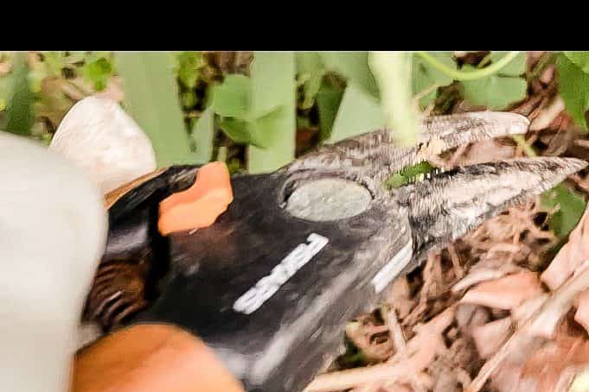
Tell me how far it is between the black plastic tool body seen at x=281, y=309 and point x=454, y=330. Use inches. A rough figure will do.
2 inches
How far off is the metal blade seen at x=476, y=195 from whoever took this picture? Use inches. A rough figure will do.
11 inches
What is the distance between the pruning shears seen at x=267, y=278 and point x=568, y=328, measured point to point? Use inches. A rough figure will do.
3 inches
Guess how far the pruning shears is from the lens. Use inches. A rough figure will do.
10 inches
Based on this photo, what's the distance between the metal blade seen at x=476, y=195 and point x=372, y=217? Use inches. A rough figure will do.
1 inch
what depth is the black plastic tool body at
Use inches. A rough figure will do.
10 inches
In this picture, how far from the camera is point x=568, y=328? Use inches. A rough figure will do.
11 inches
